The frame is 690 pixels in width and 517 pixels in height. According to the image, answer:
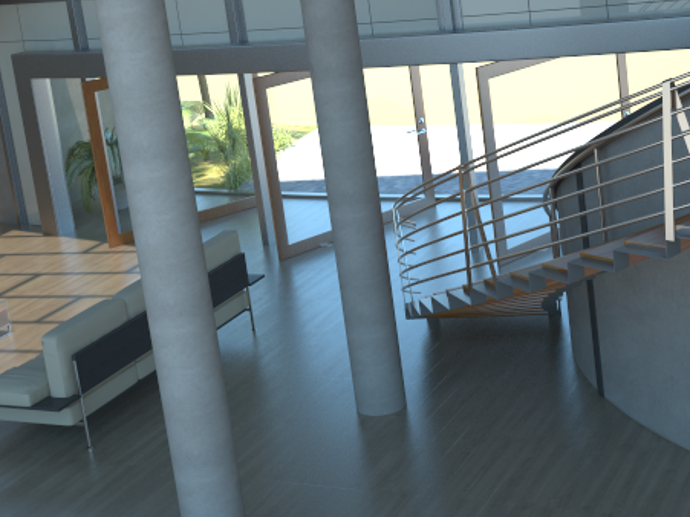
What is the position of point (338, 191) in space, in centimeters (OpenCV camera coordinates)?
(-4, -48, 973)

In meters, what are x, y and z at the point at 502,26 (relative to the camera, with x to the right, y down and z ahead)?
(1.52, -2.23, 12.92)

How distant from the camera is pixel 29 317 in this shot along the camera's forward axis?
13708 millimetres

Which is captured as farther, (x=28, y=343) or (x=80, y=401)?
(x=28, y=343)

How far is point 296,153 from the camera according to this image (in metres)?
14.4

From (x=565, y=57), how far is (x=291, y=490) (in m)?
6.18

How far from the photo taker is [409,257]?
549 inches

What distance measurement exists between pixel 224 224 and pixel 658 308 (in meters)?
8.23

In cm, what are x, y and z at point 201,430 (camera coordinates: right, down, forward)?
(-83, 99, 797)

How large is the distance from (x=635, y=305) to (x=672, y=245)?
7.69 ft

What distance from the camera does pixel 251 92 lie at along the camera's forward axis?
14.7 metres

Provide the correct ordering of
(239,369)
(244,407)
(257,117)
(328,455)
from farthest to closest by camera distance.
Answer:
(257,117)
(239,369)
(244,407)
(328,455)

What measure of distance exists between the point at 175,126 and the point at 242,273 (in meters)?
4.73

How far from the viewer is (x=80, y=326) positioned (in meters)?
10.3

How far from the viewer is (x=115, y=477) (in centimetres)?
976

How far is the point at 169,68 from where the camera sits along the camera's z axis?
747 centimetres

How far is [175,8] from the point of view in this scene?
1487cm

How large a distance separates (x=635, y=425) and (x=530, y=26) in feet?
15.3

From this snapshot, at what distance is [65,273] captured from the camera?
595 inches

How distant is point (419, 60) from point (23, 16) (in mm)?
5731

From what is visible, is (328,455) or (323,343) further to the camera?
(323,343)

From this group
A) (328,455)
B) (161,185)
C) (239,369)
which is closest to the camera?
(161,185)

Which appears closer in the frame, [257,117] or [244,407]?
[244,407]
